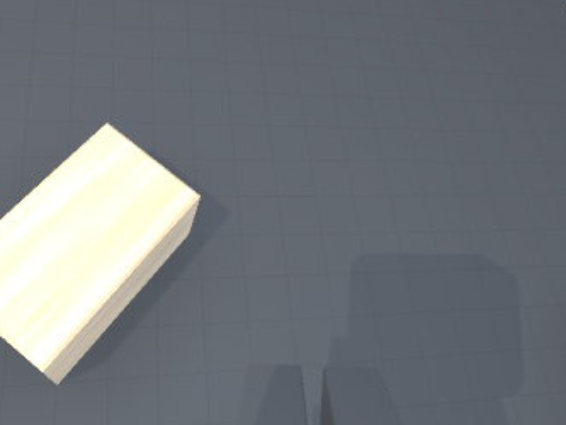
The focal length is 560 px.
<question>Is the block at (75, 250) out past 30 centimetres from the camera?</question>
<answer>No</answer>
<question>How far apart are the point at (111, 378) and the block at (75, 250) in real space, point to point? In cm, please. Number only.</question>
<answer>5.5</answer>
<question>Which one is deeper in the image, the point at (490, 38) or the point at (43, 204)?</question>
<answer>point at (490, 38)</answer>
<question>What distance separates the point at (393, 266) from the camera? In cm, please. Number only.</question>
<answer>24.4</answer>
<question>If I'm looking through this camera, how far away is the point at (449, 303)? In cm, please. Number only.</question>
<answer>24.4</answer>
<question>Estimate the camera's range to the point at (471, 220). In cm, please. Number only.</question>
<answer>26.2</answer>
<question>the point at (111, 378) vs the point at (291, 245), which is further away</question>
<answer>point at (291, 245)</answer>
